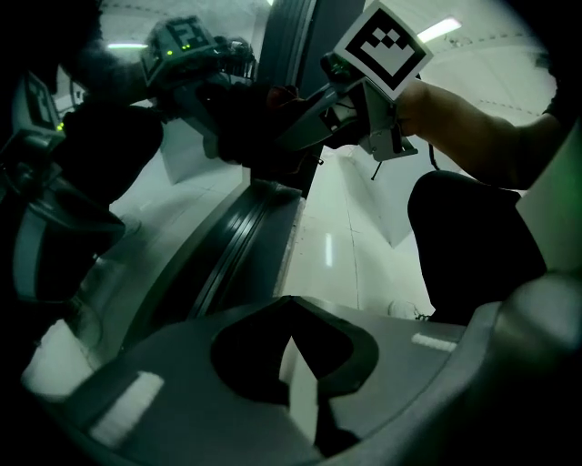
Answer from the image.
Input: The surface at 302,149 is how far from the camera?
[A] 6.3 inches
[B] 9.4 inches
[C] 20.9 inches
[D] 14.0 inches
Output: A
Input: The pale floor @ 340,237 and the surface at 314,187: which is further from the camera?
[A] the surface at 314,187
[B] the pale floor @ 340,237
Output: A
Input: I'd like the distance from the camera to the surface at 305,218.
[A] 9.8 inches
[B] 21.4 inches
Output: B
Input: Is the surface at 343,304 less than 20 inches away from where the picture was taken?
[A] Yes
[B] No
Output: A
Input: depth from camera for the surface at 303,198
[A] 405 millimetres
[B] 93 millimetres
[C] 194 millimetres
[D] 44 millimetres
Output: A
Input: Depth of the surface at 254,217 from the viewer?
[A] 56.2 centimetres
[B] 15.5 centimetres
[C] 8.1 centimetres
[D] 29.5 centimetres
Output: D
